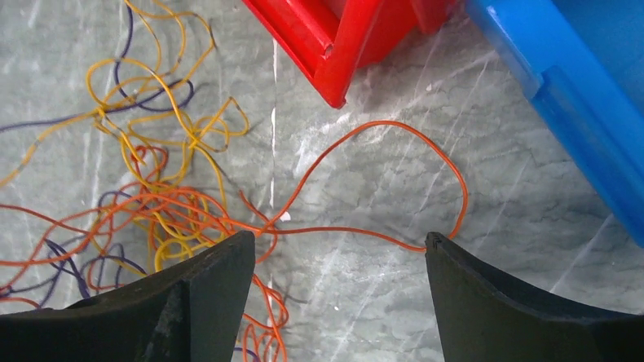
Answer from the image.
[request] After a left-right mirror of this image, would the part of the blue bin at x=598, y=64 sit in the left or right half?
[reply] left
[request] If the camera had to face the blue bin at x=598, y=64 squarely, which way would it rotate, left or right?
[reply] right
